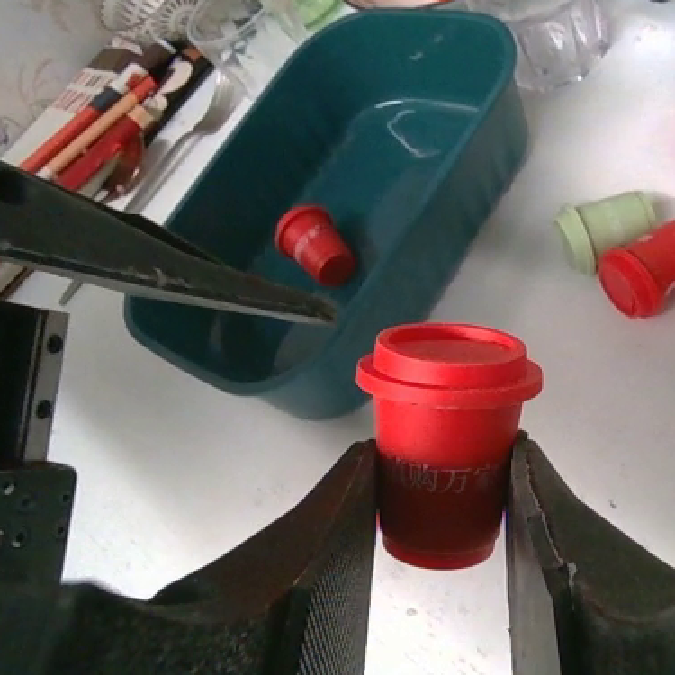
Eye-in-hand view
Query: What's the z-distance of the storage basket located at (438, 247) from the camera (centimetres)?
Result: roughly 35.6 cm
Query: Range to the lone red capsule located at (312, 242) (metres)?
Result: roughly 0.402 m
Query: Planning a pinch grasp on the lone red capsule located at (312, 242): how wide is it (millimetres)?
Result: roughly 29 mm
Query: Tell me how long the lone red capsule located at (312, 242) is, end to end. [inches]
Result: roughly 2.1 in
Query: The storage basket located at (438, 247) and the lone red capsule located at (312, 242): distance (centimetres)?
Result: roughly 8.7 cm
